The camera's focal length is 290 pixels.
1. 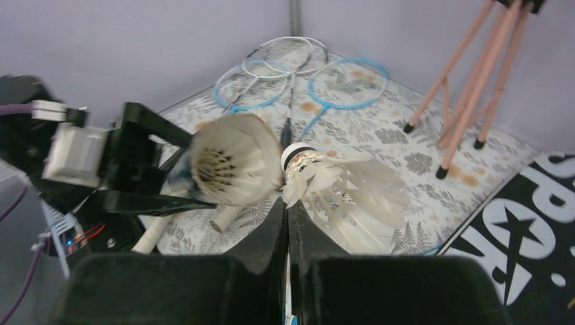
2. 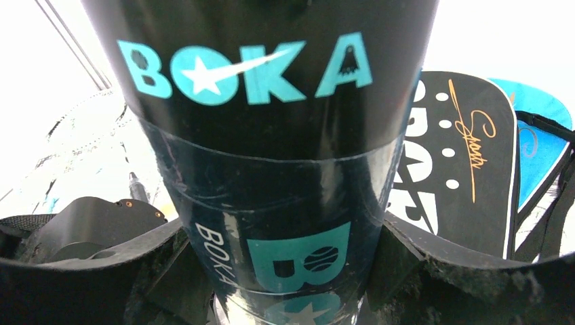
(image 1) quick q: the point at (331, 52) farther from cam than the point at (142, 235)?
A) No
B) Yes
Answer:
B)
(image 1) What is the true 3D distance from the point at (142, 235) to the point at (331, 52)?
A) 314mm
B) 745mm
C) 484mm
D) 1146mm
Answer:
B)
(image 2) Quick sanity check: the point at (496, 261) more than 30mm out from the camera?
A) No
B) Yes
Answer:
B)
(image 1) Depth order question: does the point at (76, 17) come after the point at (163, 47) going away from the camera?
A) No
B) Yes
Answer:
A)
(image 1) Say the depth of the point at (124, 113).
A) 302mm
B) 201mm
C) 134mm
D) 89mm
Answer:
A)
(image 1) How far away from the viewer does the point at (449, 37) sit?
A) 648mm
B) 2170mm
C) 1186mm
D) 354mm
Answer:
A)
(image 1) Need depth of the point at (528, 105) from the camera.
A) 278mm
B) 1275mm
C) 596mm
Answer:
C)
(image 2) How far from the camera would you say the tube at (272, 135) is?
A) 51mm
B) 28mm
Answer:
A)
